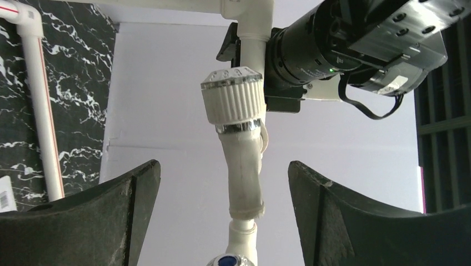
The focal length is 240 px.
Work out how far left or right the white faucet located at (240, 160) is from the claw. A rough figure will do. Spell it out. Right by ten millimetres
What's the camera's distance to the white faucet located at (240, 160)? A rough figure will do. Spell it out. One hundred forty-seven millimetres
